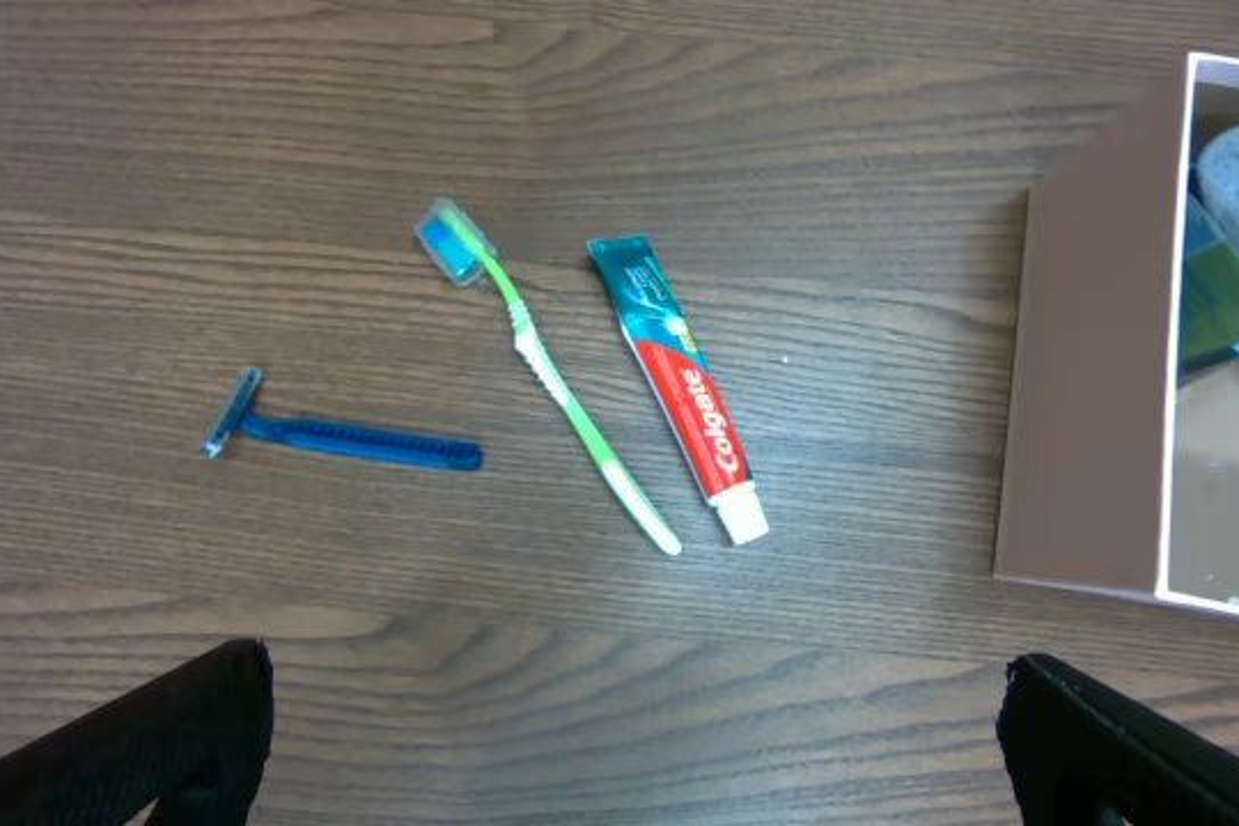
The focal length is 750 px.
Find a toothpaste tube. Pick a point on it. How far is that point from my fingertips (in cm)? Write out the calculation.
Where the fingertips would meet: pixel (635, 679), depth ~ 9.5 cm
Toothpaste tube: pixel (657, 333), depth ~ 31.9 cm
Forward = object depth - fingertip depth = 31.9 - 9.5 = 22.4 cm
Right of the fingertips ~ 0.7 cm
Down from the fingertips ~ -6.8 cm
Total distance = sqrt(forward**2 + right**2 + down**2) = sqrt(22.4**2 + 0.7**2 + (-6.8)**2) = 23.4 cm
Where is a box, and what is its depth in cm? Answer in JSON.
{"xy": [1132, 471], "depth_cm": 23.5}
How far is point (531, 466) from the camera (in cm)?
32.4
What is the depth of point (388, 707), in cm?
30.7
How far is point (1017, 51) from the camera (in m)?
0.36
